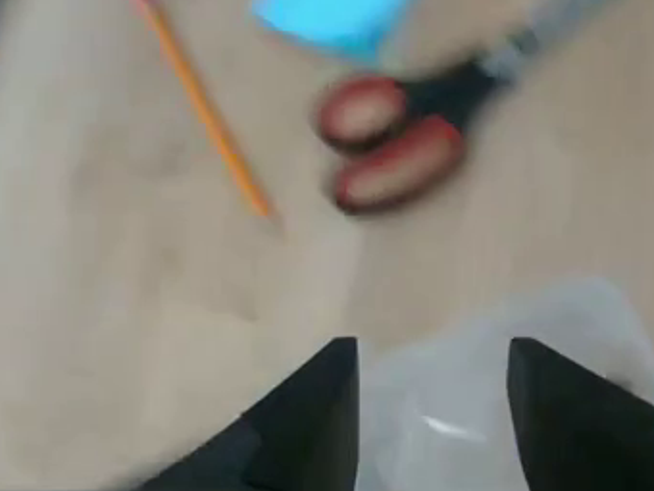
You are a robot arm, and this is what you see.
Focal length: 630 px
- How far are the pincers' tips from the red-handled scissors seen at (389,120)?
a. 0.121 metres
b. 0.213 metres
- b
